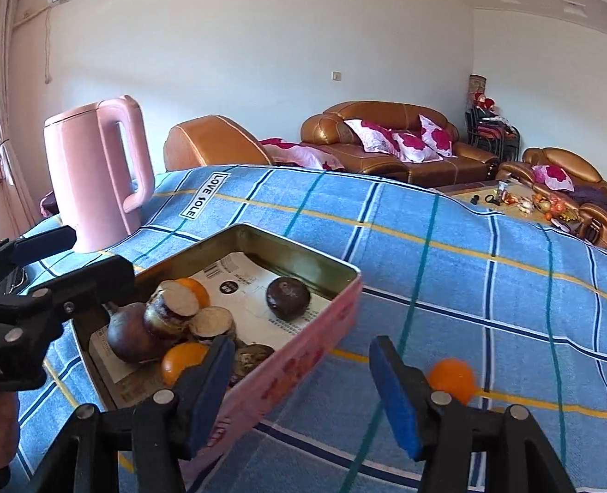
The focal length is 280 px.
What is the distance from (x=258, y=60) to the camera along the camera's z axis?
1984 millimetres

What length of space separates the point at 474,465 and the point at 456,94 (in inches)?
168.72

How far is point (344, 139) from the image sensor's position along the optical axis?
2.219 metres

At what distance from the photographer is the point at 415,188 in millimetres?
334

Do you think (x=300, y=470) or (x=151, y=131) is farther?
(x=151, y=131)

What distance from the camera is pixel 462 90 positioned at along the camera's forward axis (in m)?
3.143

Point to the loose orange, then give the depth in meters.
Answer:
[451,378], 0.148 meters

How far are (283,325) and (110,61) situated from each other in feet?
7.761

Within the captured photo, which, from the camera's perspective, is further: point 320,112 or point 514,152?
point 514,152

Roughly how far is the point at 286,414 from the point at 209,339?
73mm

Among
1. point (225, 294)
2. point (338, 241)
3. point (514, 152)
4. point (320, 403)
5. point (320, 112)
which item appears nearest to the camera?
point (320, 403)

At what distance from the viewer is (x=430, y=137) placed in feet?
8.256

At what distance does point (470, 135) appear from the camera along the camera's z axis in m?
3.106

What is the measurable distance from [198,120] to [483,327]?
1396 millimetres

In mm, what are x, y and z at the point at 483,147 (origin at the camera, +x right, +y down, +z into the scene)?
(2311, -1318, 2956)

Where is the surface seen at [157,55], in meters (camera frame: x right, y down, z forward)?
(-1.090, -1.486, 1.583)

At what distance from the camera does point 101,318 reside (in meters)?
0.196

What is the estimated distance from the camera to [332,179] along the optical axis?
1.208 feet
